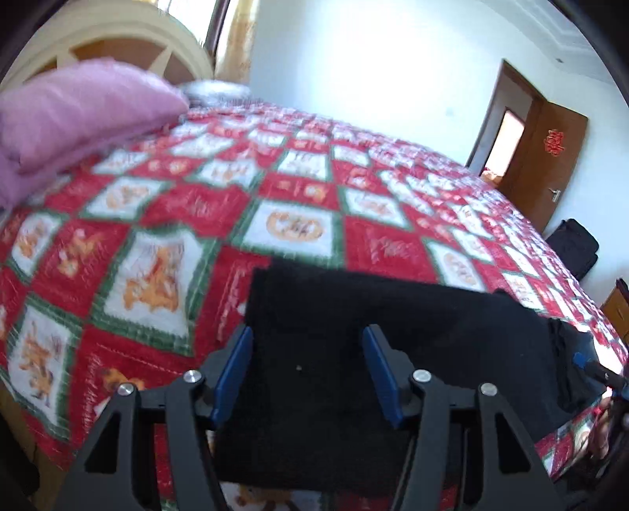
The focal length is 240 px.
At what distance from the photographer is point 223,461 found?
0.246ft

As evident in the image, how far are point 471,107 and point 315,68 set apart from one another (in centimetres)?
162.8

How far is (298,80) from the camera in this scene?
1.713 m

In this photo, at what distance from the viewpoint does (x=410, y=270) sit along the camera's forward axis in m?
0.206

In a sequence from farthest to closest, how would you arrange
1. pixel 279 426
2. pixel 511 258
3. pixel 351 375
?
pixel 511 258, pixel 351 375, pixel 279 426

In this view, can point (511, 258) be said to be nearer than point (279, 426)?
No

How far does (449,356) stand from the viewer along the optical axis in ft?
0.462

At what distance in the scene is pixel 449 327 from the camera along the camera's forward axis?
15.4 cm

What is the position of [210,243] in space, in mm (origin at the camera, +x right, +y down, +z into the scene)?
(-72, -18, 167)

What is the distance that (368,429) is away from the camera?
100 millimetres

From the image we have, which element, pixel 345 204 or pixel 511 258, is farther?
pixel 511 258

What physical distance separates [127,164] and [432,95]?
2551 mm

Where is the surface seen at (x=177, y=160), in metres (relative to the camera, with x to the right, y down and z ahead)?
(-0.184, -0.153, 0.281)

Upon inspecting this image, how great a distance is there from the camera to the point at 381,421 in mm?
104

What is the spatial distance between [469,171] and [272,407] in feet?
5.222

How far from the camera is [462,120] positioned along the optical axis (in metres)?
1.744

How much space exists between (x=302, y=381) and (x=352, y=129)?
3.560 ft
